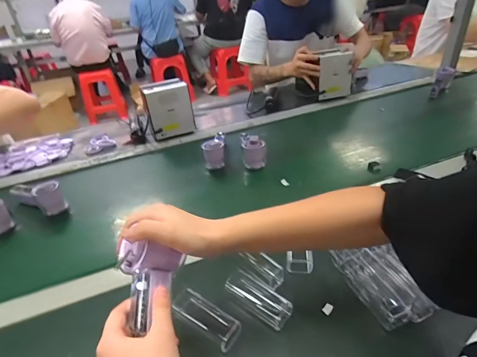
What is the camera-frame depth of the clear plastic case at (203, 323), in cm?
45.2
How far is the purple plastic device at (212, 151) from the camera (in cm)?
81.3
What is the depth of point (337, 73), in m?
1.058
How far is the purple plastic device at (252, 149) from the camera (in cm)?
79.7
